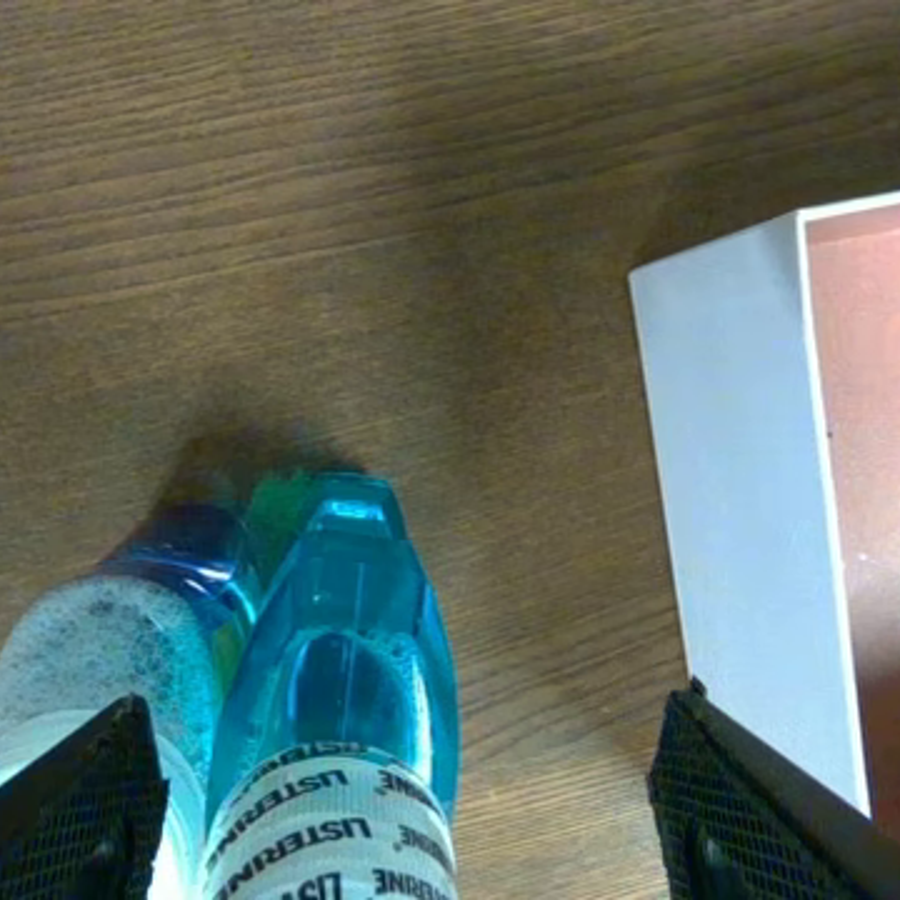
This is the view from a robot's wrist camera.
the teal bottle @ x=338, y=701 left/right from fingers: 1.0 cm left
range to the teal bottle @ x=338, y=701: 11.1 cm
